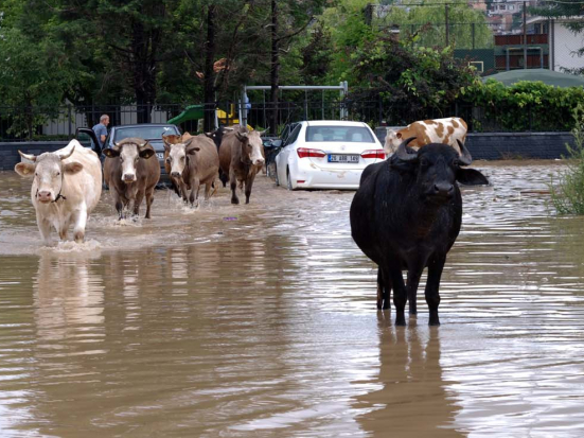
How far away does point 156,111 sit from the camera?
46.6 meters

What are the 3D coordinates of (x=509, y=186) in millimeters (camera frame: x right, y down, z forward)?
(4605, -704, 27671)

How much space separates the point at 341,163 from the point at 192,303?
14.8m

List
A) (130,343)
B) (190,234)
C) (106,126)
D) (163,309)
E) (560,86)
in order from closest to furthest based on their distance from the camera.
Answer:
(130,343) < (163,309) < (190,234) < (106,126) < (560,86)

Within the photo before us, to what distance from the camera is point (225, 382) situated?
766 centimetres

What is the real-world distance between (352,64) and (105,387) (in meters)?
37.4

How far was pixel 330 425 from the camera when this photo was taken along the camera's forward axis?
21.8 ft

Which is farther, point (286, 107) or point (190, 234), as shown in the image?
point (286, 107)

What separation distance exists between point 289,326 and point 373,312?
94 cm

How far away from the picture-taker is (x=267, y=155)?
101 ft

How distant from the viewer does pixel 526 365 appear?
8.09 metres

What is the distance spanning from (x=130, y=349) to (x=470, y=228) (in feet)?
32.5

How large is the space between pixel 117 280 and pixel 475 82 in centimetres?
3082

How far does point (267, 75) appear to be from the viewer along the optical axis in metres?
44.4

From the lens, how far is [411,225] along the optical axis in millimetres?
9333

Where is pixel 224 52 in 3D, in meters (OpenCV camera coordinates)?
(-2.22, -5.45, 41.90)

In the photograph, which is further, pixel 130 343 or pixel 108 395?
pixel 130 343

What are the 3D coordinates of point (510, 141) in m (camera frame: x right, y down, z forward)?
(7.00, -2.49, 41.80)

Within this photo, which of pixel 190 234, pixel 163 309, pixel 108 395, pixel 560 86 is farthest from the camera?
pixel 560 86

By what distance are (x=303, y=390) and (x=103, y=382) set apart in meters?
1.21

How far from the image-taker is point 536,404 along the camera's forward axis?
703 centimetres

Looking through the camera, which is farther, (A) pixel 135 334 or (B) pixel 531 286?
(B) pixel 531 286

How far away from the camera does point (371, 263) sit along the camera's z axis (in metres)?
13.8
